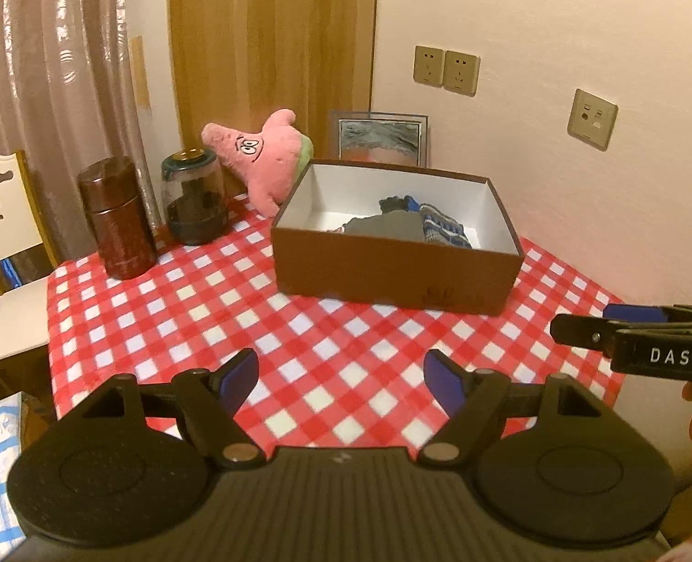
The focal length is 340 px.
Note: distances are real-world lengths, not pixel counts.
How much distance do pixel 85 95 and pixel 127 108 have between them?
0.197 meters

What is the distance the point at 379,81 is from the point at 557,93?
0.468 metres

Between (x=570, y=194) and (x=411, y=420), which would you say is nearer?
(x=411, y=420)

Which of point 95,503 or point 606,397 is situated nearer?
point 95,503

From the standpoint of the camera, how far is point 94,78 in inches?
33.81

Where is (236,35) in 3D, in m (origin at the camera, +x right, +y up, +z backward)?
(-0.209, 0.470, -0.512)

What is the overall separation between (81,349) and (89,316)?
73mm

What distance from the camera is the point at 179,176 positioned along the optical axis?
19.93 inches

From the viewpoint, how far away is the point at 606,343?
0.143m

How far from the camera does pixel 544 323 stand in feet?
1.541

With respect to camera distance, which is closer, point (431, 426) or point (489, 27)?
point (431, 426)

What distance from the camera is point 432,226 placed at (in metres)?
0.508

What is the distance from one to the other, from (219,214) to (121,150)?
99.2cm

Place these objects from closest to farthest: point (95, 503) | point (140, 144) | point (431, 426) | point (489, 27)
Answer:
point (95, 503)
point (431, 426)
point (489, 27)
point (140, 144)

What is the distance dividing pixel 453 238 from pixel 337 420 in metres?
0.326

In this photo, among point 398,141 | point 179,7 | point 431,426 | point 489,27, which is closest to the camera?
point 431,426

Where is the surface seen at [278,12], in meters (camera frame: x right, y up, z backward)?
(-0.135, 0.542, -0.528)

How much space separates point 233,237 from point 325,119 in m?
0.384

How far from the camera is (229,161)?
608mm

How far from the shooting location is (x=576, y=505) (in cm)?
3.9

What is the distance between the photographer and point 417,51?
2.102 feet

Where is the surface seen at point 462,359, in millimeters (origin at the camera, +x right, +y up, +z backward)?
(154, -104, -428)

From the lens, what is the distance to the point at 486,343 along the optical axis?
44.8cm
